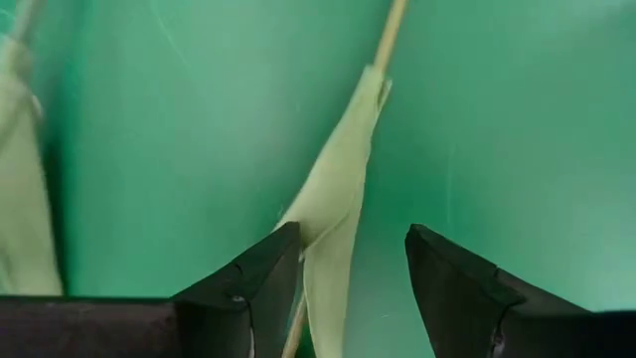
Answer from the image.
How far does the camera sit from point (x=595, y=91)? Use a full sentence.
The distance from the camera to point (x=595, y=91) is 4.7 inches.
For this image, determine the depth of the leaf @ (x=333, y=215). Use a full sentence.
In this image, the depth of the leaf @ (x=333, y=215) is roughly 4.7 inches.
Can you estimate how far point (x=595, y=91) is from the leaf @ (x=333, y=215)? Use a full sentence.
The leaf @ (x=333, y=215) and point (x=595, y=91) sit about 4.2 inches from each other.
